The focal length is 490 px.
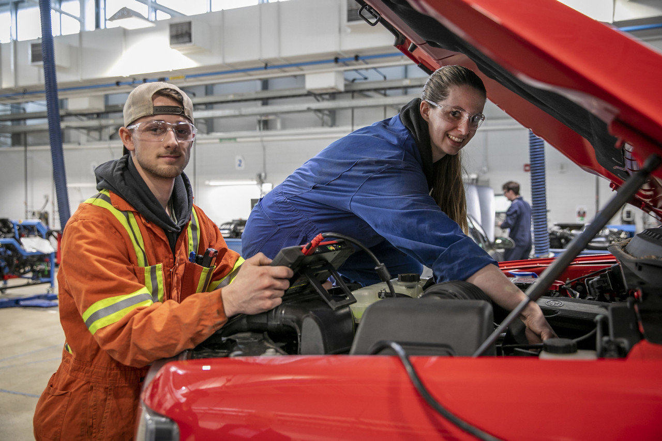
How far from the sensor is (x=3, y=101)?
10.3 m

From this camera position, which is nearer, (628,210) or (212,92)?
(628,210)

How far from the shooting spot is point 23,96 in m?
9.80

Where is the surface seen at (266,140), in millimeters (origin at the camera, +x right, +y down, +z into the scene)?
(-1540, -1890, 11664)

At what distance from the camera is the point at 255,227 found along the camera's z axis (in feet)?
6.30

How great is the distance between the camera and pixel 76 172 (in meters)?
13.6

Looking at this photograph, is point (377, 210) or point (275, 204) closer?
point (377, 210)

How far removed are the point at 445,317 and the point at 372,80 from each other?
10446 mm

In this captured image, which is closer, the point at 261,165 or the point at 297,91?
the point at 297,91

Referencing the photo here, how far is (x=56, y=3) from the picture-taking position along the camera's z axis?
11625 millimetres

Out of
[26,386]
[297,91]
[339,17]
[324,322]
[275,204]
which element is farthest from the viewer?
[297,91]

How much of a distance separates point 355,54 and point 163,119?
235 inches

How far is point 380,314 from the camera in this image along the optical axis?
0.88m

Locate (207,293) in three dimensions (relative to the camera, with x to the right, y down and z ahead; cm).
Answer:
(-29, 17, 117)

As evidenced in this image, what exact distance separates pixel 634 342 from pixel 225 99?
33.7 feet

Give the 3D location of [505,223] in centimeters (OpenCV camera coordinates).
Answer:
(239, 4, 674)

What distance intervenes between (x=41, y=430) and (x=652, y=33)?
8018 millimetres

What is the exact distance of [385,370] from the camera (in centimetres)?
74

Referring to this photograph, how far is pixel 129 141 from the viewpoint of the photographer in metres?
1.51

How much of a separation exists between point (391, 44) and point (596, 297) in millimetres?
5659

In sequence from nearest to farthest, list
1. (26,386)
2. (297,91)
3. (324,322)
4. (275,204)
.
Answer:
(324,322) < (275,204) < (26,386) < (297,91)

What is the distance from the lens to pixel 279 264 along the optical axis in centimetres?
115

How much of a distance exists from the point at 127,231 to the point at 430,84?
994mm
